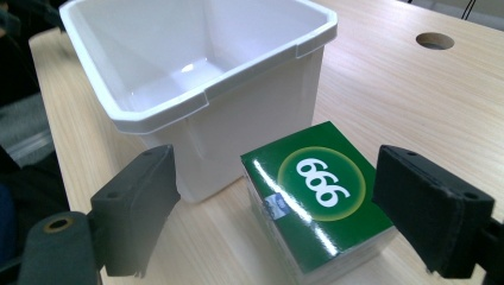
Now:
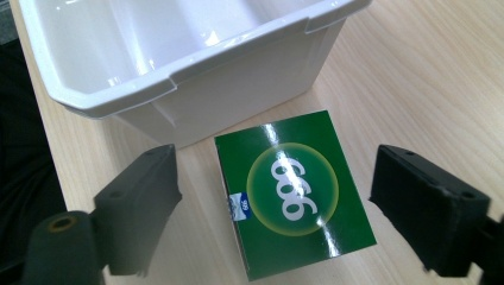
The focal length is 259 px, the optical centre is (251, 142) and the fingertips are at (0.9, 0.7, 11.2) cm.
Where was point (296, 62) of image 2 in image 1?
[294, 93]
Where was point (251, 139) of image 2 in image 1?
[273, 150]
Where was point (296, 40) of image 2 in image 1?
[291, 68]
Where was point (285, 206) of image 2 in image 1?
[319, 195]
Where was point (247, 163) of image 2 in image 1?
[274, 168]
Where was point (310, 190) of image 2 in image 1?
[337, 179]
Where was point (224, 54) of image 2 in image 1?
[242, 72]
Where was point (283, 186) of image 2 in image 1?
[312, 180]
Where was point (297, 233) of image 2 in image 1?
[337, 217]
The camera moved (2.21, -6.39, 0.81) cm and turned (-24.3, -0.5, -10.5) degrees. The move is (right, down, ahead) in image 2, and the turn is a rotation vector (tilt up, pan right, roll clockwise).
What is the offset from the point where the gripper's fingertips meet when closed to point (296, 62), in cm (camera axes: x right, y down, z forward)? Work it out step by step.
Same point in image 1: (294, 93)
Lens distortion: small
Without the rotation = (294, 93) rotated by (24.3, 0.5, 10.5) degrees = (326, -27)
Shift in y = -27 - 62 = -89 px
Pixels from centre = -27 - 142 = -169 px
Depth = (focal length * move down - pixels from centre * move ahead) / shift = (259 * (-6.39) - (-169) * 0.81) / (-89) = (-1655.01 - (-136.89)) / (-89) = -1518.12 / (-89) = 17.1 cm
Right of the camera = (x - centre x) * depth / focal length = (296 - 251) * 17.1 / 259 = 3.0 cm
Down from the camera = (y - centre y) * depth / focal length = (62 - 142) * 17.1 / 259 = -5.3 cm
From the fingertips = (right, down, depth) - fingertips = (3.0, -5.3, 17.1) - (0.9, 0.7, 11.2) = (2.1, -6.0, 5.9) cm
Between the fingers? no
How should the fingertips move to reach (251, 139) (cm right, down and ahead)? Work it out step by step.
Same point in image 1: (273, 150)
Lens distortion: small
Without the rotation = (273, 150) rotated by (24.3, 0.5, 10.5) degrees = (286, 40)
Shift in y = 40 - 139 = -99 px
Pixels from centre = 40 - 142 = -102 px
Depth = (focal length * move down - pixels from centre * move ahead) / shift = (259 * (-6.39) - (-102) * 0.81) / (-99) = (-1655.01 - (-82.62)) / (-99) = -1572.39 / (-99) = 15.9 cm
Right of the camera = (x - centre x) * depth / focal length = (251 - 251) * 15.9 / 259 = 0.0 cm
Down from the camera = (y - centre y) * depth / focal length = (139 - 142) * 15.9 / 259 = -0.2 cm
From the fingertips = (right, down, depth) - fingertips = (0.0, -0.2, 15.9) - (0.9, 0.7, 11.2) = (-0.9, -0.9, 4.7) cm
Between the fingers? no
